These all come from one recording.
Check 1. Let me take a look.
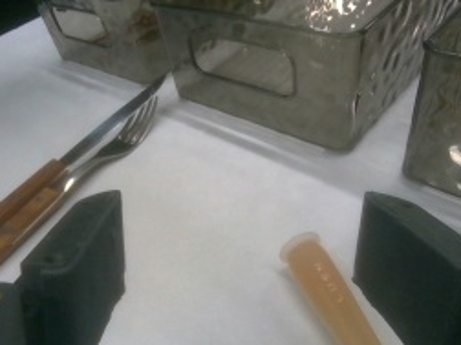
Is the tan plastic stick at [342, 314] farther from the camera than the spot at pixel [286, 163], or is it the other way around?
spot at pixel [286, 163]
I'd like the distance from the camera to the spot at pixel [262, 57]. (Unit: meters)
0.239
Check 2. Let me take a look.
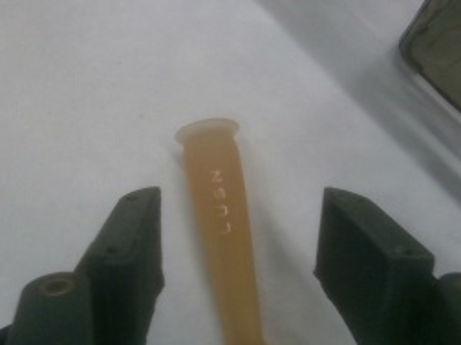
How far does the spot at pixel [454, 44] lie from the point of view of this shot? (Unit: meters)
0.131
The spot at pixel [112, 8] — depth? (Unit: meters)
0.161
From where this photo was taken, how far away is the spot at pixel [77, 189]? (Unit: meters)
0.138
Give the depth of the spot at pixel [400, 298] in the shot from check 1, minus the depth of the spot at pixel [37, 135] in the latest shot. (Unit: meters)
-0.057
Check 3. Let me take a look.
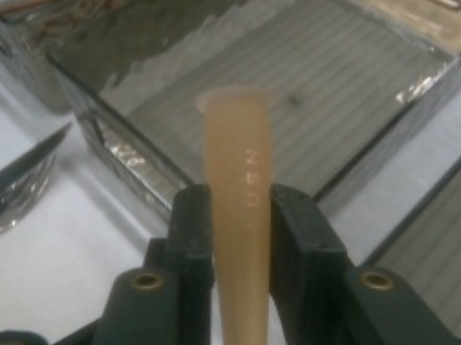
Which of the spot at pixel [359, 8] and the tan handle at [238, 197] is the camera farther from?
spot at pixel [359, 8]
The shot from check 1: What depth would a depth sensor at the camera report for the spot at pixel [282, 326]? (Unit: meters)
0.174
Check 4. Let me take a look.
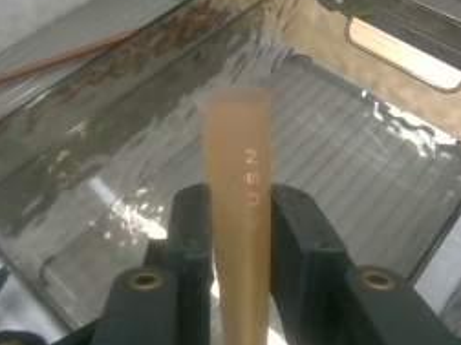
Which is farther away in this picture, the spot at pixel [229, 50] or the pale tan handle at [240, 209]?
spot at pixel [229, 50]
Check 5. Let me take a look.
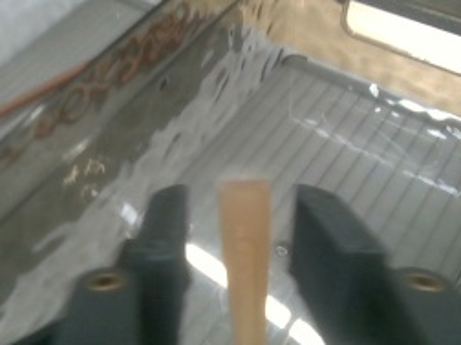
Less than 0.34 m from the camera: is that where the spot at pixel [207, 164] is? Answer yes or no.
Yes.
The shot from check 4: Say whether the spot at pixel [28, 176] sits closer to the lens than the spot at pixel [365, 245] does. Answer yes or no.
Yes.
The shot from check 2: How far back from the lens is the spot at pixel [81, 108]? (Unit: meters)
0.147
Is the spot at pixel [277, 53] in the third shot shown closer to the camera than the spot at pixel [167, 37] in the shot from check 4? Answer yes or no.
No.
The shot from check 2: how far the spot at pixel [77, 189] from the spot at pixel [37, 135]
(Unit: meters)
0.027
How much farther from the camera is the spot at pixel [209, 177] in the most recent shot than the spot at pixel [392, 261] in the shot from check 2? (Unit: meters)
0.163
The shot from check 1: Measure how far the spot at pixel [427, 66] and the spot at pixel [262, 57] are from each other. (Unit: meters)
0.092
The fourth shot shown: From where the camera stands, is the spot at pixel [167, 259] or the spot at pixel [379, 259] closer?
spot at pixel [167, 259]
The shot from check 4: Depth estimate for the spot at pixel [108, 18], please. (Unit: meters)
0.349
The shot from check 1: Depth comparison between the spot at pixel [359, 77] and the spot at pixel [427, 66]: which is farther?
spot at pixel [359, 77]
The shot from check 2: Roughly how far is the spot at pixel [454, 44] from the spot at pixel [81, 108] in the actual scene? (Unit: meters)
0.128
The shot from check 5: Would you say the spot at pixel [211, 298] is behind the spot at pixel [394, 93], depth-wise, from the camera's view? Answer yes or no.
No.
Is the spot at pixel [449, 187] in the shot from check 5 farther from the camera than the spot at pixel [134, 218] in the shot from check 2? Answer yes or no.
Yes.
